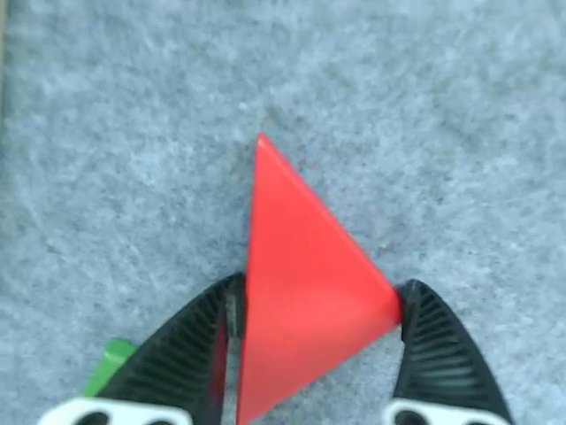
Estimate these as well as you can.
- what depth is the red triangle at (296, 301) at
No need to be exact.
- about 4 inches
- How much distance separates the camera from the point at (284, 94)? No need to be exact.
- about 4 inches
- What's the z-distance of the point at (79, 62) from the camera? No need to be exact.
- about 4 inches
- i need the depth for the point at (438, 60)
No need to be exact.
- about 4 inches
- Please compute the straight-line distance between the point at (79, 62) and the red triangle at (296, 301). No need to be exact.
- about 3 inches
